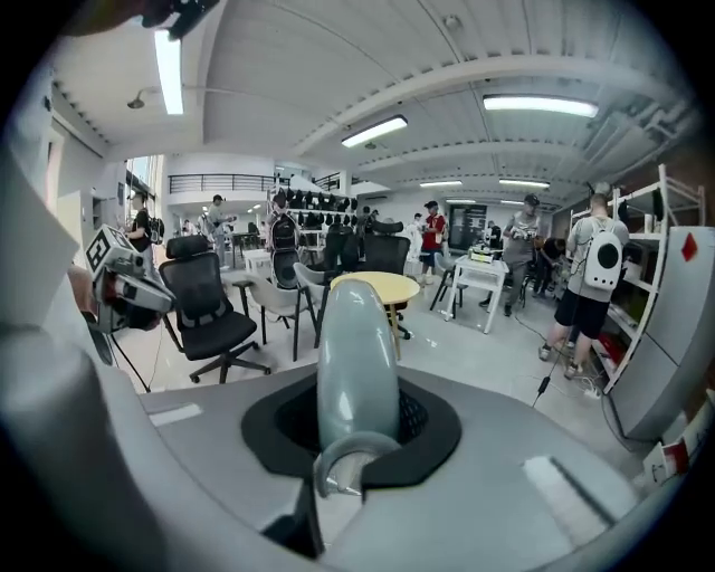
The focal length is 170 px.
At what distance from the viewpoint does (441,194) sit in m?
5.315

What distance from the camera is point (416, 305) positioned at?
7.843 feet

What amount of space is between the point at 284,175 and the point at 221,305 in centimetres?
822.5

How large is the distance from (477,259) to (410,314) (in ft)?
3.483

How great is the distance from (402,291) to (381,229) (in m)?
0.980

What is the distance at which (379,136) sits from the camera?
259.2cm

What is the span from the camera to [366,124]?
7.030 ft

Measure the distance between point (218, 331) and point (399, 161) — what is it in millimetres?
4402

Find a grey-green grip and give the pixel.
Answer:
(359,359)

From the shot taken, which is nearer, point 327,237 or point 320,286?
point 320,286

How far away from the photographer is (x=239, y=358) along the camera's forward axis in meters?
1.275

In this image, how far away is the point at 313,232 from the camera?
343.1 centimetres

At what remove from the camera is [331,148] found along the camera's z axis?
10.080ft

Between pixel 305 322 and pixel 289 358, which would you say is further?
pixel 305 322

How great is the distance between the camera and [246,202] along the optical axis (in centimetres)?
679.8

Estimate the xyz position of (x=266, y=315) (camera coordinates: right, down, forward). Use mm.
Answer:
(-1165, 454, 2008)

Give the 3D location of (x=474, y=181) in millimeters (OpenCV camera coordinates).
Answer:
(3237, -2732, 3728)

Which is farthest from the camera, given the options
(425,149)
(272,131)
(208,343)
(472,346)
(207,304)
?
(425,149)
